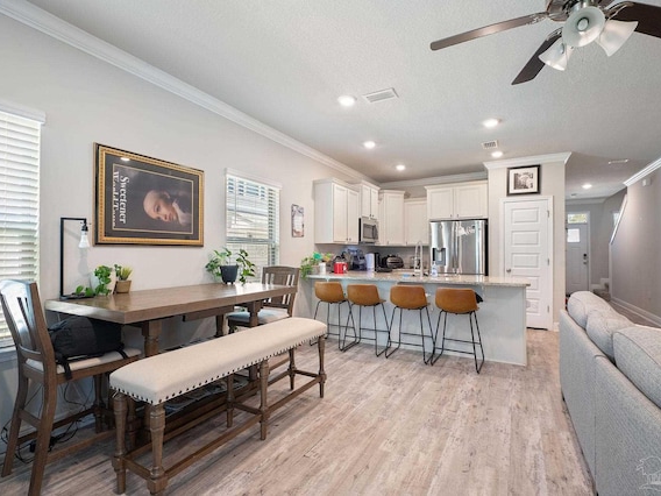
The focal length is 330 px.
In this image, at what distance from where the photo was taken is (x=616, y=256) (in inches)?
320

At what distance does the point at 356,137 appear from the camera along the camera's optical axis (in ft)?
14.8

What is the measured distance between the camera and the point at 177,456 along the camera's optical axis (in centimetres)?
205

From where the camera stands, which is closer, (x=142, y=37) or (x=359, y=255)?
(x=142, y=37)

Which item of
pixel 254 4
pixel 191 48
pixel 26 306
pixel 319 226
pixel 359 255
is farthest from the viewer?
pixel 359 255

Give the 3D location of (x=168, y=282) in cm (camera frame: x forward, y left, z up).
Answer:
(301, 148, -31)

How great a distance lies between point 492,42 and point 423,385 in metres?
2.90

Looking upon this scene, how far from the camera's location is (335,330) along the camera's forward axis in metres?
4.83

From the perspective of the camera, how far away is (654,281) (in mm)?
5865

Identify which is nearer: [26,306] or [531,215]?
[26,306]

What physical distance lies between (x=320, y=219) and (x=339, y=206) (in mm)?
369

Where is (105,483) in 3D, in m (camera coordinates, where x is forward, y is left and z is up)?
(1.79, 1.22, -1.28)

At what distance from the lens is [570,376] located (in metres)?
2.32

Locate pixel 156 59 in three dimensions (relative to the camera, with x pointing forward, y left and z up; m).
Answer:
(2.72, 1.43, 1.54)

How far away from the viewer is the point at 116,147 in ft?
8.60

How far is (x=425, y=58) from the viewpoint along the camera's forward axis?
8.70 feet

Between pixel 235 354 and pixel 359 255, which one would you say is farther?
pixel 359 255

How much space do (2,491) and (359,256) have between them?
545 centimetres

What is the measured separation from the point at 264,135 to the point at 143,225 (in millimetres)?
1965

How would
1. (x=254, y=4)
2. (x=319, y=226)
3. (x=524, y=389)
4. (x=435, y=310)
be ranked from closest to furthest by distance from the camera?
(x=254, y=4) → (x=524, y=389) → (x=435, y=310) → (x=319, y=226)

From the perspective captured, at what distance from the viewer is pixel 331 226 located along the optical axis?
16.6 ft

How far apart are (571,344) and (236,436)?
2.30 m

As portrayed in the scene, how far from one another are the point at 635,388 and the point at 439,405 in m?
1.65
